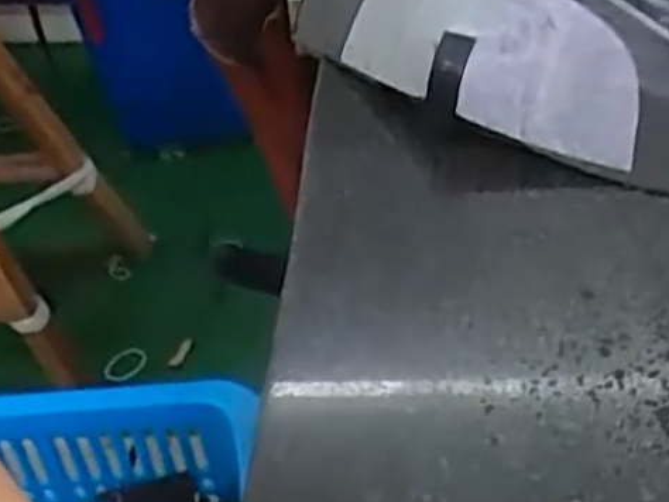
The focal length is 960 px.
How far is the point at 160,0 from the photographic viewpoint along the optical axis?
156.3 cm

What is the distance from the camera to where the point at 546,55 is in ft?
1.194

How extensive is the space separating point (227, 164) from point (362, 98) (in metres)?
1.190

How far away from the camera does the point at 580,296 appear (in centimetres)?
32.0

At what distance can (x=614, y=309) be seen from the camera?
31.2 cm

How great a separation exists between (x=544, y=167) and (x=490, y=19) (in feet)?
0.198

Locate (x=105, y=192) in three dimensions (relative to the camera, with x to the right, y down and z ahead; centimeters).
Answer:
(-34.8, -8.8, 156.5)

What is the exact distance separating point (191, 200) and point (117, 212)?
115 mm

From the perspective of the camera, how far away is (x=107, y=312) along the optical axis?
1.582 metres

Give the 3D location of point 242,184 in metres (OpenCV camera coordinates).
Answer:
(-0.139, -0.102, 1.533)

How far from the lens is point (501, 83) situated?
0.370 m

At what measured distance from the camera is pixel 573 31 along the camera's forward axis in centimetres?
36.0

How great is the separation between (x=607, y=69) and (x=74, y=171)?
1173mm

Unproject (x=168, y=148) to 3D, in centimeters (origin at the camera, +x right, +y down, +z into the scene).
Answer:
(-28.0, -17.4, 174.0)

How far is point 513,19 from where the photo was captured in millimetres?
368

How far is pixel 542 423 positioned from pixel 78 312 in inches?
55.07

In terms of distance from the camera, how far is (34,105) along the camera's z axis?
1378mm

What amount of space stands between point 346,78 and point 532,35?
0.347 feet
